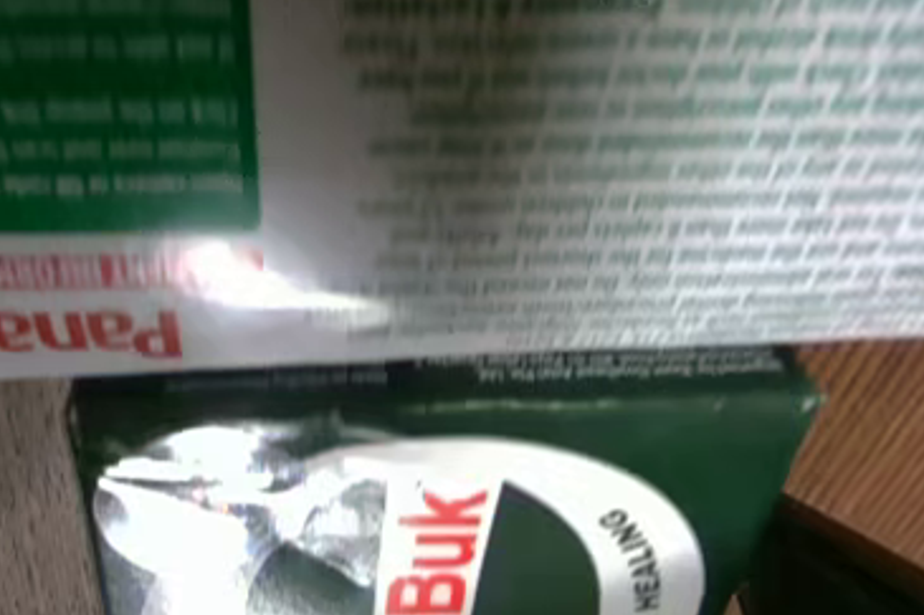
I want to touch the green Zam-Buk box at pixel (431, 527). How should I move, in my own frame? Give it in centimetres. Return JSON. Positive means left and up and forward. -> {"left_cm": -0.9, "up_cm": 1.4, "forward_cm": -1.3}
